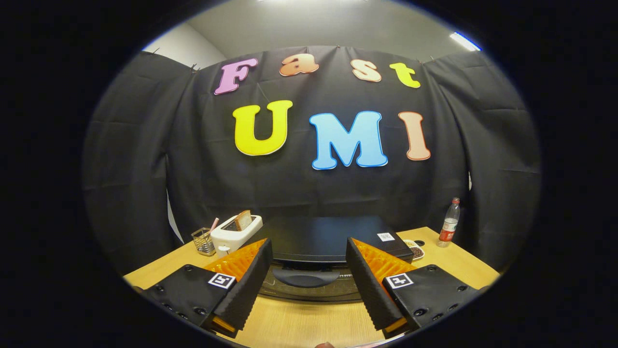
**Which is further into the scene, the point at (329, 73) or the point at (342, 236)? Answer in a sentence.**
Of the point at (329, 73) and the point at (342, 236), the more remote from the camera is the point at (329, 73).

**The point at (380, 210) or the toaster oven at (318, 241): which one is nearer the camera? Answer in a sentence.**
Weighing the point at (380, 210) against the toaster oven at (318, 241) for camera distance, the nearer is the toaster oven at (318, 241).

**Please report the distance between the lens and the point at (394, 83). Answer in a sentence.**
The point at (394, 83) is at a depth of 26.4 inches.

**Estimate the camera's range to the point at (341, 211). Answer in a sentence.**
From the lens, the point at (341, 211) is about 27.0 inches away.

